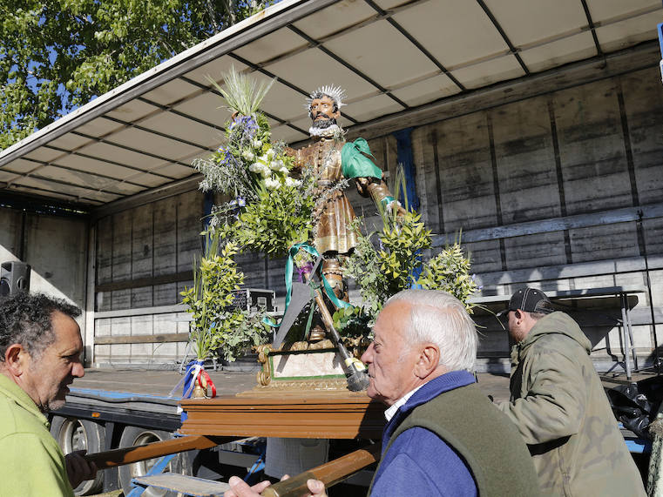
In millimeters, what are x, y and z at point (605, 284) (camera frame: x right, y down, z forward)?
(3650, 477, 6638)

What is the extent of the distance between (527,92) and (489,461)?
7129 millimetres

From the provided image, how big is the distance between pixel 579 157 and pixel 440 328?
654 centimetres

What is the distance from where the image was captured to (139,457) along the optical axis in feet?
7.88

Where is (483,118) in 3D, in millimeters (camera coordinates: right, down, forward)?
(2339, -2001, 7717)

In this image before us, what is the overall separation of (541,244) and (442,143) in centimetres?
225

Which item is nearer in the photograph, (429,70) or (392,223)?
(392,223)

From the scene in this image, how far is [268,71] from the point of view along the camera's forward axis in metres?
6.47

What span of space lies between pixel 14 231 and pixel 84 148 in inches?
199

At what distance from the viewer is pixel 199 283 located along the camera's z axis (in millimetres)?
3413

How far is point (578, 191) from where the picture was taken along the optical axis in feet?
22.7

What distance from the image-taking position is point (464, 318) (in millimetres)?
1488

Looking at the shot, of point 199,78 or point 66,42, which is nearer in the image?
point 199,78

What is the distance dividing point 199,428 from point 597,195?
6161 millimetres

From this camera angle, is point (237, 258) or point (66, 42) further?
point (66, 42)

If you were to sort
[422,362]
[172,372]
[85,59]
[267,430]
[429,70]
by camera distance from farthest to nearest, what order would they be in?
[85,59] → [172,372] → [429,70] → [267,430] → [422,362]

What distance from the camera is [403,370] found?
1.43 metres

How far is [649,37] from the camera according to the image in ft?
20.0

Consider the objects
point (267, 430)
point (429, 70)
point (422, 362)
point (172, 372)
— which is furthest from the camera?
point (172, 372)

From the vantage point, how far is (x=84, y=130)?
25.9 feet

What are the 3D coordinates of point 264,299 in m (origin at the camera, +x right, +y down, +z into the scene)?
(-1.30, 1.00, 9.86)

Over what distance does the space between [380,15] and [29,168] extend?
761cm

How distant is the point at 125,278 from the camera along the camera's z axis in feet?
41.2
